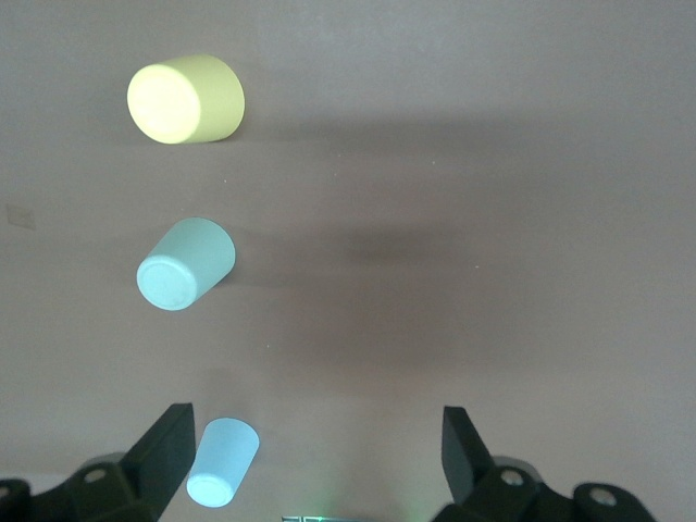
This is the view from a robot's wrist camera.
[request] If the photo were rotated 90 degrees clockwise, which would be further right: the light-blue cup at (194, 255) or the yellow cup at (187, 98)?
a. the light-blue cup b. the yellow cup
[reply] b.
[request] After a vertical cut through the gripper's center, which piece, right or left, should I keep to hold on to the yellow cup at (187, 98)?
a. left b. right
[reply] a.
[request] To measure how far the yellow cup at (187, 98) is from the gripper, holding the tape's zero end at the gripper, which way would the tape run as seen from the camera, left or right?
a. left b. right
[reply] a.
